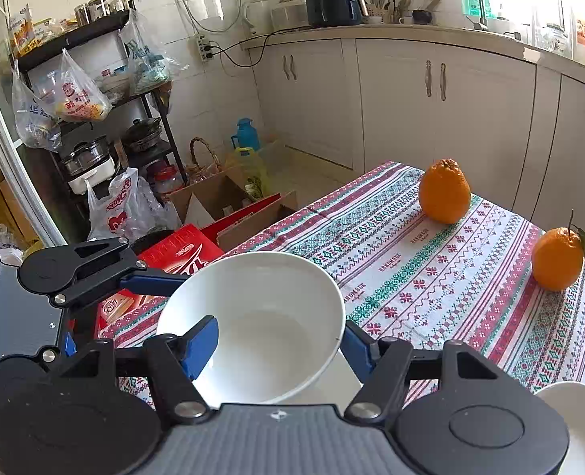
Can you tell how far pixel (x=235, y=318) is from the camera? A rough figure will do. 7 inches
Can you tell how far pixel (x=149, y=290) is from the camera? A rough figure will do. 7 inches
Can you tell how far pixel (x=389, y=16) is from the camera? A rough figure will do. 47 inches
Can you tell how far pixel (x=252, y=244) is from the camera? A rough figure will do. 17 inches
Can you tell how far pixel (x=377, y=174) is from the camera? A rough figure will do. 21 inches
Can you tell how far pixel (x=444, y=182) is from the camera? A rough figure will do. 14 inches
